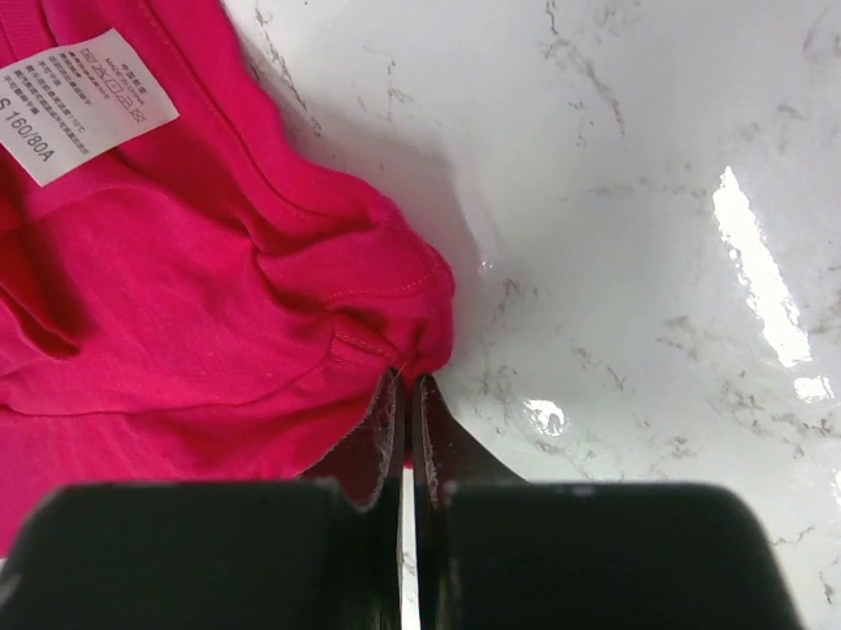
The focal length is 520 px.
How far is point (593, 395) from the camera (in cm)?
13.2
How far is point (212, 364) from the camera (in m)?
0.174
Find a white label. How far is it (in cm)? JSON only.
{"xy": [83, 99], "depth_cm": 12.6}
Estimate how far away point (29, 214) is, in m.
0.180
